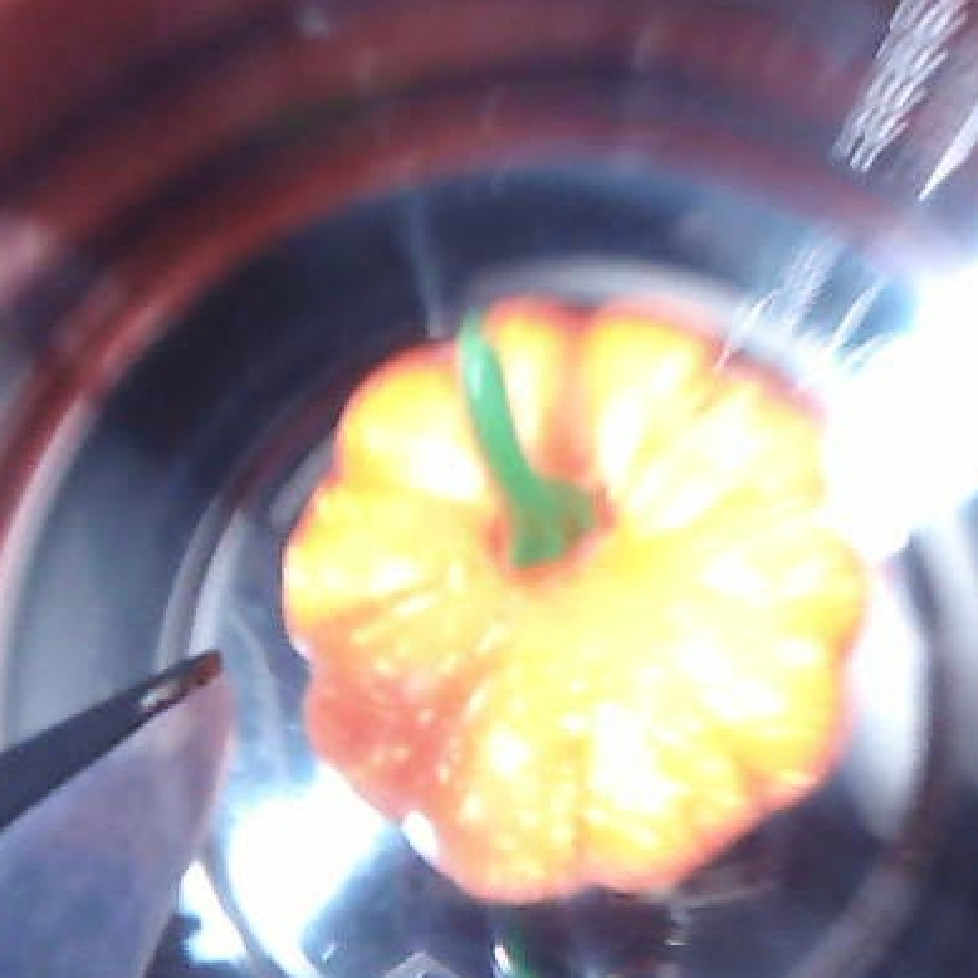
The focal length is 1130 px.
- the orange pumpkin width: 7.1 centimetres
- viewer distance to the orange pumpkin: 13.6 centimetres
